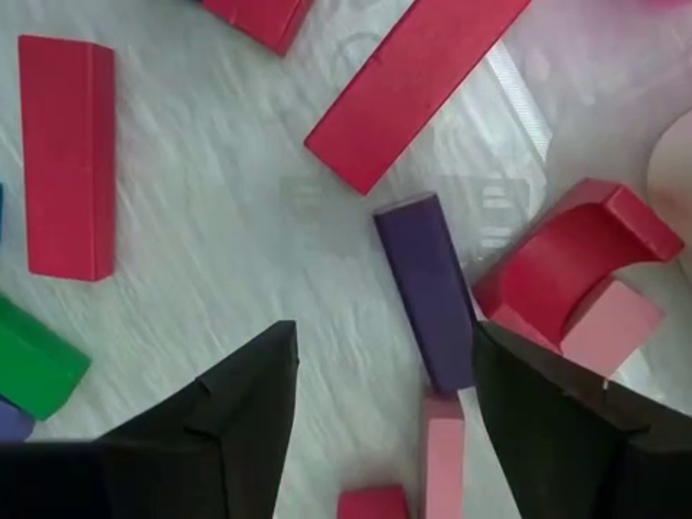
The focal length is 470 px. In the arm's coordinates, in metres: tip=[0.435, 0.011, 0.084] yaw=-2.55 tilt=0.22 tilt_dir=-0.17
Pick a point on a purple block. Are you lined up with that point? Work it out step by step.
Purple block: at (413, 231)
Going straight down, the gripper lands at: (400, 272)
Gap right in the image ≈ 0.003 m
Gap up in the image ≈ 0.016 m
Image right, in the arm's axes = (cos(yaw), sin(yaw)) = (cos(-2.55), sin(-2.55)) = (-0.830, -0.558)
Image up, in the arm's axes = (-sin(yaw), cos(yaw)) = (0.558, -0.830)
Move = gap right × image right + gap up × image up = 0.003 × (-0.830, -0.558) + 0.016 × (0.558, -0.830) = (0.006, -0.015) m
Goal = tip + move = (0.435, 0.011) + (0.006, -0.015) = (0.441, -0.004) m
Length of the move = √(0.006² + (-0.015)²) = 0.016 m
Lined up (within 0.02 m)? 0.016 < 0.02, so yes
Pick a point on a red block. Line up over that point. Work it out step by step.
Red block: at (67, 67)
Going straight down, the gripper lands at: (400, 272)
Gap right in the image ≈ -0.120 m
Gap up in the image ≈ 0.074 m
Image right, in the arm's axes = (cos(yaw), sin(yaw)) = (cos(-2.55), sin(-2.55)) = (-0.830, -0.558)
Image up, in the arm's axes = (-sin(yaw), cos(yaw)) = (0.558, -0.830)
Move = gap right × image right + gap up × image up = -0.120 × (-0.830, -0.558) + 0.074 × (0.558, -0.830) = (0.141, 0.006) m
Goal = tip + move = (0.435, 0.011) + (0.141, 0.006) = (0.576, 0.017) m
Length of the move = √(0.141² + 0.006²) = 0.141 m
Lined up before moving (within 0.02 m)? 0.141 ≥ 0.02, so no
